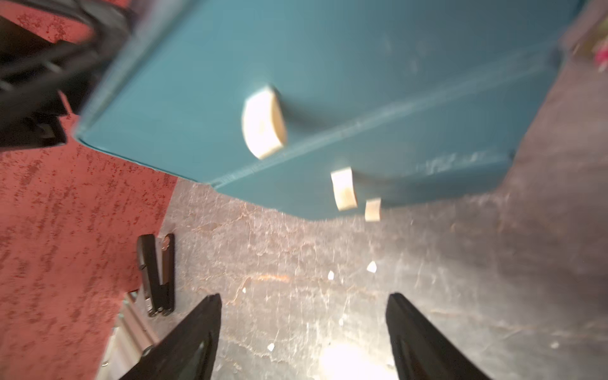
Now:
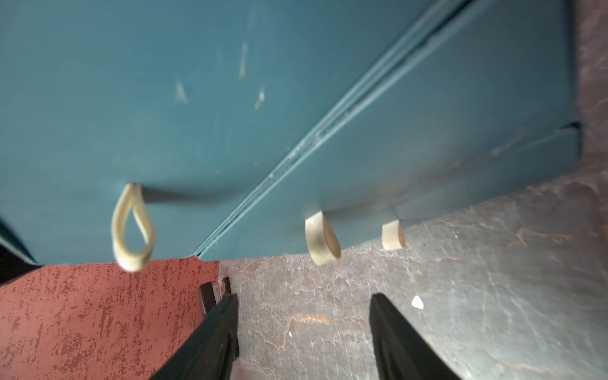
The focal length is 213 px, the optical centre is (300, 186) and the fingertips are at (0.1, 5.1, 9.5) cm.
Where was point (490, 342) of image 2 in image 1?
[417, 295]
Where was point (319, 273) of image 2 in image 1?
[288, 239]
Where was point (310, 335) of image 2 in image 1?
[266, 291]
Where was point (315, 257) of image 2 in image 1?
[339, 203]
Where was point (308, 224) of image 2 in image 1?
[335, 177]
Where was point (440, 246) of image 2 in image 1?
[398, 228]
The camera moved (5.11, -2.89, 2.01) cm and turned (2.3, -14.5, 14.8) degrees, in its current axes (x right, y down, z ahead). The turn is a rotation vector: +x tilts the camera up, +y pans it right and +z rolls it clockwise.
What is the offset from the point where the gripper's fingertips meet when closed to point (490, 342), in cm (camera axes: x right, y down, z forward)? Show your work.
In image 1: (417, 295)
Lens distortion: small
Without the rotation = (417, 295) rotated by (-2.3, 14.5, -14.8) degrees = (538, 282)
Shift in y = 282 - 342 = -60 px
Pixels from centre = 282 - 186 = 96 px
Depth = (focal length · move down - pixels from centre · move ahead) / shift = (213 · (-2.89) - 96 · 2.01) / (-60) = (-615.57 - 192.96) / (-60) = -808.53 / (-60) = 13.5 cm
Right of the camera ≈ 12.1 cm
Down from the camera ≈ 9.3 cm
From the fingertips = (right, down, depth) - fingertips = (12.1, 9.3, 13.5) - (0.1, 5.1, 9.5) = (12.0, 4.2, 4.0) cm
Between the fingers? no
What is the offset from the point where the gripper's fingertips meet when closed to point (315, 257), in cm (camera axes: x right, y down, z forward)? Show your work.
In image 1: (339, 203)
Lens distortion: small
Without the rotation = (339, 203) rotated by (-2.3, 14.5, -14.8) degrees = (403, 195)
Shift in x = 403 - 315 = 88 px
Pixels from centre = 403 - 300 = 103 px
Depth = (focal length · move right - pixels from centre · move ahead) / shift = (213 · 5.11 - 103 · 2.01) / 88 = (1088.43 - 207.03) / 88 = 881.4 / 88 = 10.0 cm
Right of the camera ≈ 0.7 cm
Down from the camera ≈ 3.1 cm
From the fingertips = (right, down, depth) - fingertips = (0.7, 3.1, 10.0) - (0.1, 5.1, 9.5) = (0.6, -2.0, 0.5) cm
Between the fingers? maybe
